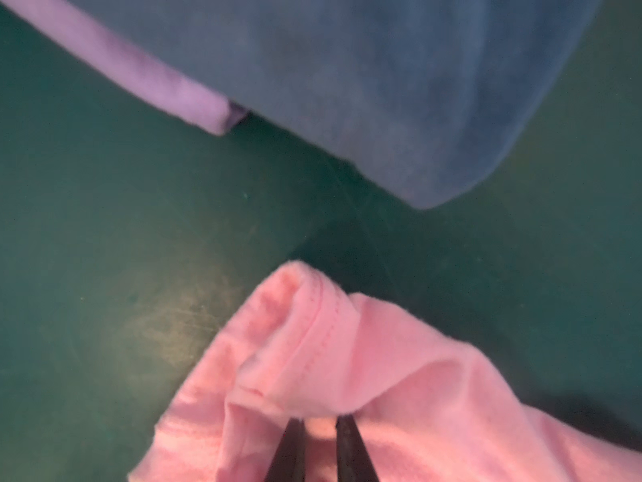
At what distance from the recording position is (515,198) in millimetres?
80

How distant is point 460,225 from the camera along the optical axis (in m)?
0.081

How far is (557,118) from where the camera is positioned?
0.076 metres

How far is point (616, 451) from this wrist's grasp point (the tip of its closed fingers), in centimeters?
10.9

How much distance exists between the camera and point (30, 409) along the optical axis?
9.5cm

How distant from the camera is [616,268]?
0.084 meters

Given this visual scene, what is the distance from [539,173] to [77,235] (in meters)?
0.138

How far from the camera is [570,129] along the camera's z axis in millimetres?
76

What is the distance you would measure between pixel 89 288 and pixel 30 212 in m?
0.026

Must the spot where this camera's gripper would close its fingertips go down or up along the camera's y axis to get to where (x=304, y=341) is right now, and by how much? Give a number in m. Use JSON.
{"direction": "up", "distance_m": 0.025}

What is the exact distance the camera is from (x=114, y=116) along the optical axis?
7.4 cm

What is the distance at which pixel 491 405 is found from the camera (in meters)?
0.088

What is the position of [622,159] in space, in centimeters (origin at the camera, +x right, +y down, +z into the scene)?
(8.7, -2.2, 7.8)

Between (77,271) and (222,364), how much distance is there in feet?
0.173

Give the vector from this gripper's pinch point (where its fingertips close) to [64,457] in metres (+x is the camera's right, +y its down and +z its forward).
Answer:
(-0.095, 0.023, 0.006)

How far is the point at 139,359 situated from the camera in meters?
0.091

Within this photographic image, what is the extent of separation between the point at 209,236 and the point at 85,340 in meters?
0.055

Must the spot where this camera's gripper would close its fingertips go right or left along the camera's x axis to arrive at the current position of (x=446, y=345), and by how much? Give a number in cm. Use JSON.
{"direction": "right", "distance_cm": 4.0}

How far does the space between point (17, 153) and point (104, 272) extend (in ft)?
0.124

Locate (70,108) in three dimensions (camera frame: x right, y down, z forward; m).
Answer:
(-0.068, -0.034, 0.074)

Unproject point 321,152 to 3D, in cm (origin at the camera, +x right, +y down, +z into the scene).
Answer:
(0.0, -2.3, 7.7)

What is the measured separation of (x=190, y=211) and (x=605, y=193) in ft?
0.403
